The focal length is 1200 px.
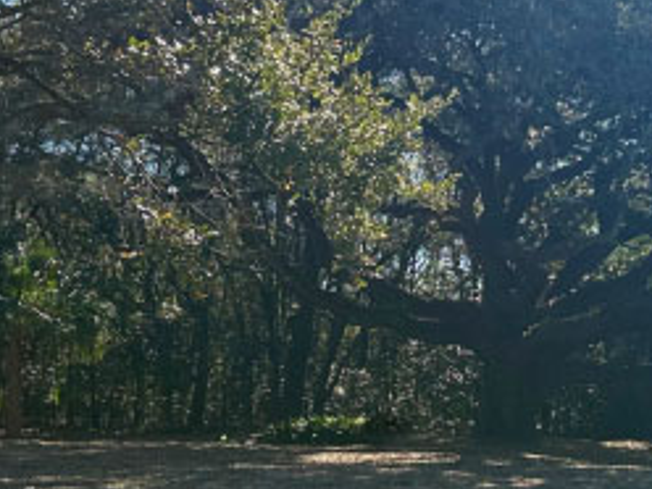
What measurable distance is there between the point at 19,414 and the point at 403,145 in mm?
10880

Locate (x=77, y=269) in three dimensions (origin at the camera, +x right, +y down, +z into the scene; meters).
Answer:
(-4.54, 0.46, 22.43)

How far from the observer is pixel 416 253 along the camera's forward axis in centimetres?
3384

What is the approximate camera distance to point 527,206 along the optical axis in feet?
89.3

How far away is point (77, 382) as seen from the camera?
28060 millimetres

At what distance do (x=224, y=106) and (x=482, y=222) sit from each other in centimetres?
1586

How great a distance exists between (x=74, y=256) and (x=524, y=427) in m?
11.8

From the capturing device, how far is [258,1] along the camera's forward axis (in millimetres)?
13091

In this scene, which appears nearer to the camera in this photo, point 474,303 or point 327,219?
point 327,219

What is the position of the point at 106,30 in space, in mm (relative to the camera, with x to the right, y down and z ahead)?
(-2164, -2123, 12073)

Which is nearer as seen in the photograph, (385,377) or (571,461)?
(571,461)

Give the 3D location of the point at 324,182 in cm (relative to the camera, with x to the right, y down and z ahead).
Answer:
(-1, -73, 1419)

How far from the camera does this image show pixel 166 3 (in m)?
11.9

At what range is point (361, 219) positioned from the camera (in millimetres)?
16738

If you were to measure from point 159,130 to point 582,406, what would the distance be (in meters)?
21.7

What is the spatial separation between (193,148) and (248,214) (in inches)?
81.5

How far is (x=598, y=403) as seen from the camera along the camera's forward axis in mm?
31382

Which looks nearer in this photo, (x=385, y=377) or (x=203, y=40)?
(x=203, y=40)

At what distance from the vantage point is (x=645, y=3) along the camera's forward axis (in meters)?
23.4

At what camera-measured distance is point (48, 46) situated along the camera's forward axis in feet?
40.4

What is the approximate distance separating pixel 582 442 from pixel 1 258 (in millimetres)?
13631

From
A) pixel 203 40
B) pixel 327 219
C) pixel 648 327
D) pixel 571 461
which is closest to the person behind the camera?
pixel 203 40

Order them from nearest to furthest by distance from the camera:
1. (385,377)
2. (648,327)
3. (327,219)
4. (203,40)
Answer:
(203,40) < (327,219) < (648,327) < (385,377)
